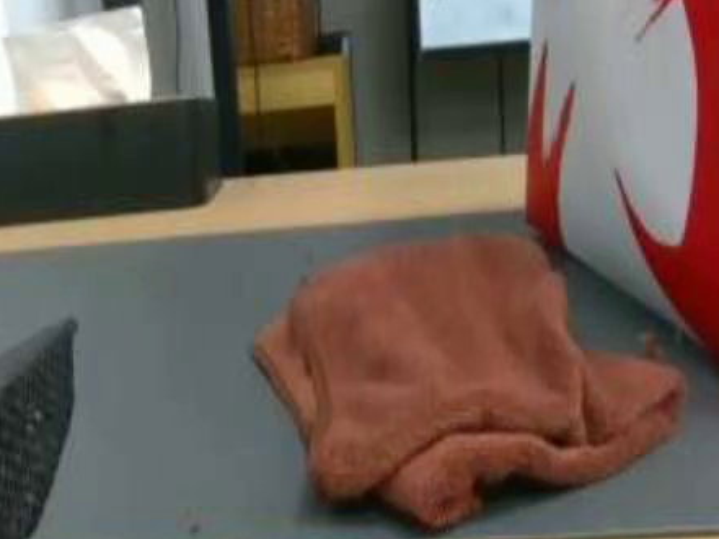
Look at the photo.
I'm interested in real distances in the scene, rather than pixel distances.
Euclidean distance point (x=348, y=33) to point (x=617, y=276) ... 2371 mm
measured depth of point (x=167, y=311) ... 466 mm
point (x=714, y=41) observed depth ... 315 mm
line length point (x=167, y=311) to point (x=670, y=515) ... 308 mm
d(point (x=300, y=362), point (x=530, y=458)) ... 124 mm
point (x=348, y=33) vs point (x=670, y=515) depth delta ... 2466 mm
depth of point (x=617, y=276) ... 423 mm
